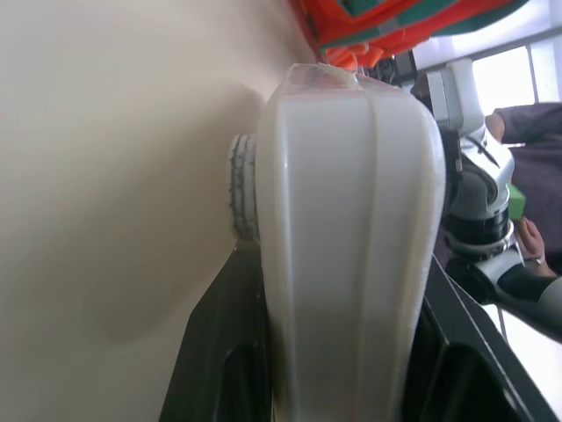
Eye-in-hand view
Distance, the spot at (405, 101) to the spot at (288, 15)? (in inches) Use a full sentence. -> Measured in 3D, the distance from the spot at (405, 101) to the spot at (288, 15) is 7.4 inches.
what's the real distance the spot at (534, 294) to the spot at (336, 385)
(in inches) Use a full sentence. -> Measured point to point, the spot at (534, 294) and the spot at (336, 385) are 14.6 inches apart.
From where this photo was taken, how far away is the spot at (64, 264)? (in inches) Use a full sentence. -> Looking through the camera, the spot at (64, 264) is about 3.0 inches away.
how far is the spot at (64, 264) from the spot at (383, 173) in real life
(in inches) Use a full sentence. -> Going straight from the spot at (383, 173) to the spot at (64, 264) covers 2.7 inches.
